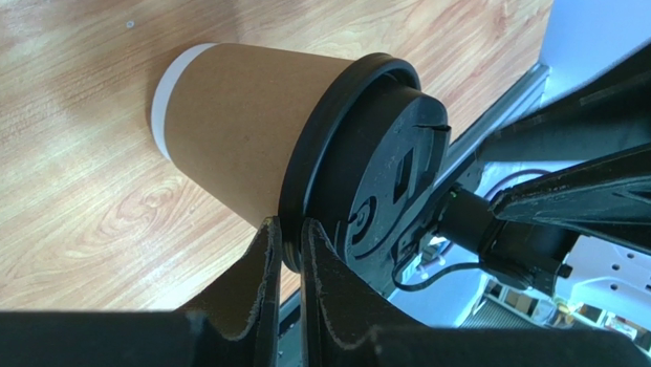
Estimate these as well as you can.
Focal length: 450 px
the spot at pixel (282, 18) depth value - 9 inches
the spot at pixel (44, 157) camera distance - 7 inches
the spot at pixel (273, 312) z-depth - 3 inches
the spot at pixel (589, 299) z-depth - 17 inches
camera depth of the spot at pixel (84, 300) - 8 inches
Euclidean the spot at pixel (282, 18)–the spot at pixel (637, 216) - 7 inches
